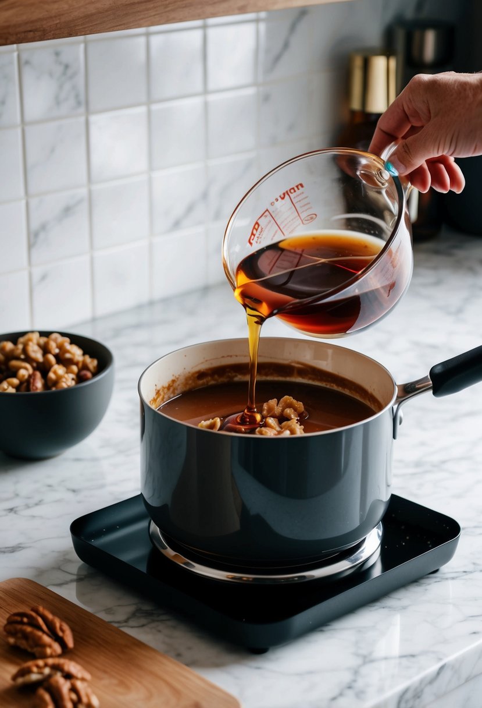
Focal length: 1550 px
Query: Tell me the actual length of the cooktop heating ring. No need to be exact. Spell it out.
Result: one hundred forty-one millimetres
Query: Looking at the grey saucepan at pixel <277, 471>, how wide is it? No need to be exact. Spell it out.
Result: one hundred forty-eight millimetres
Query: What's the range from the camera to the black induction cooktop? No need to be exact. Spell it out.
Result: one thousand eight millimetres
